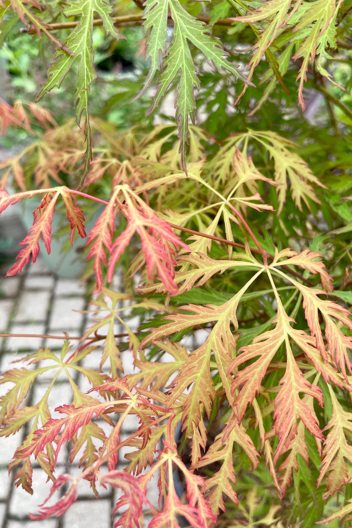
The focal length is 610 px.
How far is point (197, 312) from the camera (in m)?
0.326
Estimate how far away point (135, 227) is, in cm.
26.9
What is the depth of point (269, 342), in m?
0.312
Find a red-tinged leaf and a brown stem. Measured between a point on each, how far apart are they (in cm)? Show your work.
Red-tinged leaf: pixel (294, 406), depth ≈ 30.0 cm
Brown stem: pixel (117, 22), depth ≈ 40.2 cm
Offset in the image plane ≈ 24.8 cm
Depth offset = 40.2 − 30.0 = 10.2 cm
Straight-line distance = √(offset in the image plane² + depth offset²) = √(24.8² + 10.2²) = 26.8 cm
